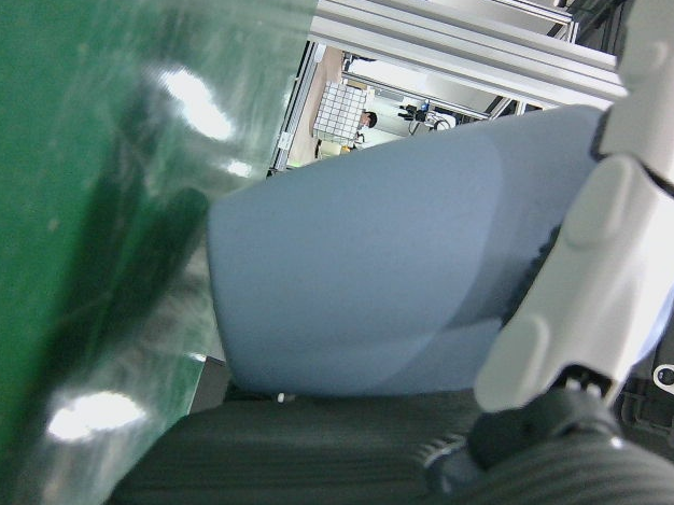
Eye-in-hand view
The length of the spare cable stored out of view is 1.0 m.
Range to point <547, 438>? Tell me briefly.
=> Maybe 65 millimeters.
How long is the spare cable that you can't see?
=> 1.0 m
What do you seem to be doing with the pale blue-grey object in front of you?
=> You seem to be holding or grasping the pale blue-grey object beside a green surface.
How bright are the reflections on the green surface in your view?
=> Very bright, almost pure white
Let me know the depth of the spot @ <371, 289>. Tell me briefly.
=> 95 millimeters.
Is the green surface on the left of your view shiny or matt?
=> Shiny
